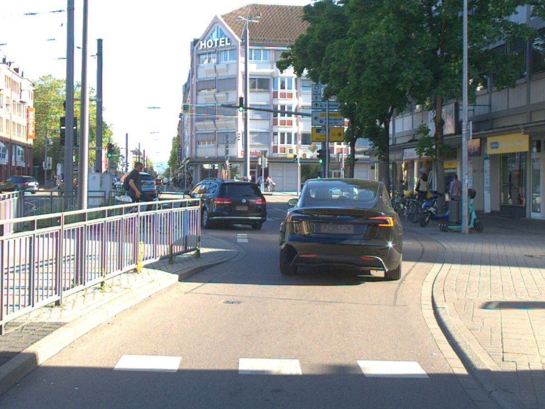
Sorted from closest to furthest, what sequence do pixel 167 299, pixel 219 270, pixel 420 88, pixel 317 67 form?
pixel 167 299, pixel 219 270, pixel 420 88, pixel 317 67

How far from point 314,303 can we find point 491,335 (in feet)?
7.95

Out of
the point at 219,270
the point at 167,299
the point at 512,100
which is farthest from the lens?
the point at 512,100

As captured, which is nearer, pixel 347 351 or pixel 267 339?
pixel 347 351

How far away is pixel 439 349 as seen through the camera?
7.22 metres

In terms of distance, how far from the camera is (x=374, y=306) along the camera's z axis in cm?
948

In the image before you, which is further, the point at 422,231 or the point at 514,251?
the point at 422,231

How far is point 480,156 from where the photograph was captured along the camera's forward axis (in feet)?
117

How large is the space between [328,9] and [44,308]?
90.2 feet

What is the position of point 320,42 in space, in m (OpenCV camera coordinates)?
(2.00, -6.37, 31.84)

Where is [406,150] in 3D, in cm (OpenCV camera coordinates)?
(691, -270, 4040)

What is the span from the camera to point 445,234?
2222cm

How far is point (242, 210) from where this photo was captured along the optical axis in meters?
21.7

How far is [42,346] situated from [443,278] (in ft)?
24.1

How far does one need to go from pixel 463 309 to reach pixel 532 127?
59.7 ft

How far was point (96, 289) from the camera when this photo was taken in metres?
9.32

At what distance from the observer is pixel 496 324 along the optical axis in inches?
325

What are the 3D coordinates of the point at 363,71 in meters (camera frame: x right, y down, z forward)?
(3.05, -4.23, 25.82)

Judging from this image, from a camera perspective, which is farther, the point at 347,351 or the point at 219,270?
the point at 219,270

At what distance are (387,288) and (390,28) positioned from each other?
51.2 feet

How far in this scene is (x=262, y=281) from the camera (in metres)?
11.2

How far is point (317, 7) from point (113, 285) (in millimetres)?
26629

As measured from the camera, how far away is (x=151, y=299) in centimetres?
940
